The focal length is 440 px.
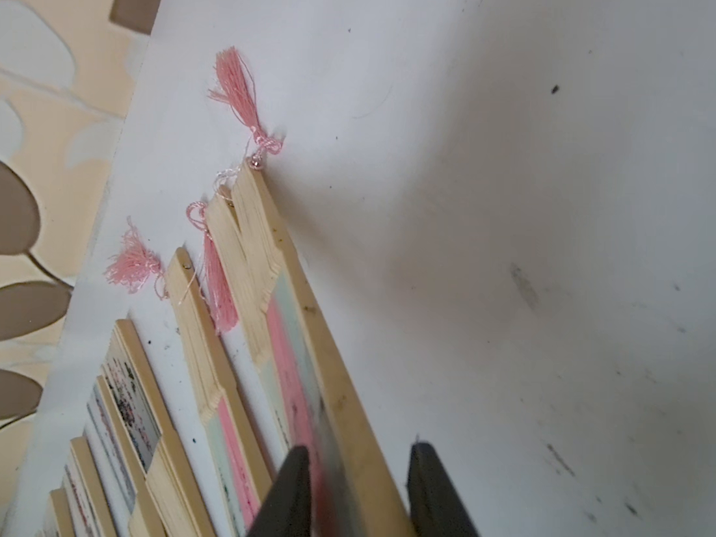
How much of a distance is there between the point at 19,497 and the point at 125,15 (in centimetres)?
49.8

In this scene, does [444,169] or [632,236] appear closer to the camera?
[632,236]

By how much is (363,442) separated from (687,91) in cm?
11.3

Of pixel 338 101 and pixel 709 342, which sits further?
pixel 338 101

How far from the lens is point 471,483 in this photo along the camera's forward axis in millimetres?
143

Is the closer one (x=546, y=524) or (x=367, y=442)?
(x=367, y=442)

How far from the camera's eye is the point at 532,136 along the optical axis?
0.135m

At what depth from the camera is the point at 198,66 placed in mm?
300

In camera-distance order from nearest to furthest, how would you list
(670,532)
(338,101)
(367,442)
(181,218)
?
(367,442)
(670,532)
(338,101)
(181,218)

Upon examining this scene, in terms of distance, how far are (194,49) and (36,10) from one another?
16.1cm

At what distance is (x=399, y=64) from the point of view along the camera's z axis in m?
0.172

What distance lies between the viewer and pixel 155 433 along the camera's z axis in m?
0.282

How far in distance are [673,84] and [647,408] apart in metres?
0.077

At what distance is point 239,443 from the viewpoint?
0.215m

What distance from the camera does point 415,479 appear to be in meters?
0.092

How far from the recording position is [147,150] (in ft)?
1.151

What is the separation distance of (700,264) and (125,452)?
0.340m

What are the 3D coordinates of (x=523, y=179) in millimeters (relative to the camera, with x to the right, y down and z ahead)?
(51, -26, 136)

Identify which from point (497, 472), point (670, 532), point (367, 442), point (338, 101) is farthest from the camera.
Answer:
point (338, 101)

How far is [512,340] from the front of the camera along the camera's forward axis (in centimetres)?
13.7

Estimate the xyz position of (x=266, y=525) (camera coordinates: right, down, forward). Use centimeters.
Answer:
(-1.5, 4.0, 7.7)

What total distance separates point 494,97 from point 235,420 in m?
0.179

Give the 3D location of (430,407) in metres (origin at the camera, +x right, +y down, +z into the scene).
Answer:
(0.024, 0.043, 0.154)
